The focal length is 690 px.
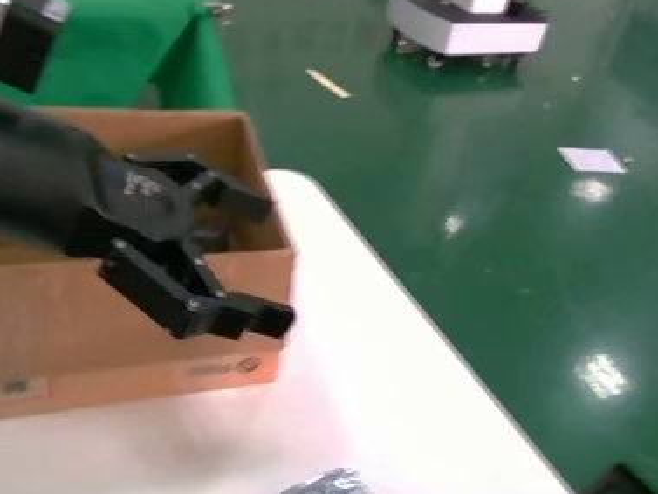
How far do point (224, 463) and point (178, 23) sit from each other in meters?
1.031

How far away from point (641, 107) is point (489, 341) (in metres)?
2.007

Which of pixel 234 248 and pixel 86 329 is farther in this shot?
pixel 234 248

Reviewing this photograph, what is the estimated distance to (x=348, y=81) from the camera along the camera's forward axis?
9.560 feet

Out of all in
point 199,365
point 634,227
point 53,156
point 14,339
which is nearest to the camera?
point 53,156

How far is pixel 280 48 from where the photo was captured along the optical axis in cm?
307.1

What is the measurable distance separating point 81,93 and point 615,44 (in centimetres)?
340.6

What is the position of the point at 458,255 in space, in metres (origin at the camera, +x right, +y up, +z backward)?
(0.402, -0.027, -2.093)

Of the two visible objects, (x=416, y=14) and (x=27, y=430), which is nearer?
(x=27, y=430)

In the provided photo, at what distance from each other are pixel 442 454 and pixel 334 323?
0.635 ft

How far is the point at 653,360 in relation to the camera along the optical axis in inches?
72.63

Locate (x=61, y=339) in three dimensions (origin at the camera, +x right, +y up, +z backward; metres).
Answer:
(-0.204, -0.072, -0.556)

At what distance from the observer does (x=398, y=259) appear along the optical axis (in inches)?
80.23

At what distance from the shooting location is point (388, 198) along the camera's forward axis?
89.70 inches

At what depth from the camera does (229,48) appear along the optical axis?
2990 millimetres

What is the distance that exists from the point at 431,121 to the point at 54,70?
1688 mm

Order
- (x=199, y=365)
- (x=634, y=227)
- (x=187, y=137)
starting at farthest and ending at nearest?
(x=634, y=227) → (x=187, y=137) → (x=199, y=365)

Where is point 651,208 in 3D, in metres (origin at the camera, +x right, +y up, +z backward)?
(1.235, 0.149, -2.487)

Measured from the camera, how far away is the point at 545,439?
1589 millimetres

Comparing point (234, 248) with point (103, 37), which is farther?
point (103, 37)

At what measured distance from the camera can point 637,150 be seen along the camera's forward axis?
2852mm

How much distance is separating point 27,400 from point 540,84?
3058 millimetres

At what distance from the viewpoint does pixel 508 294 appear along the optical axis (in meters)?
1.984
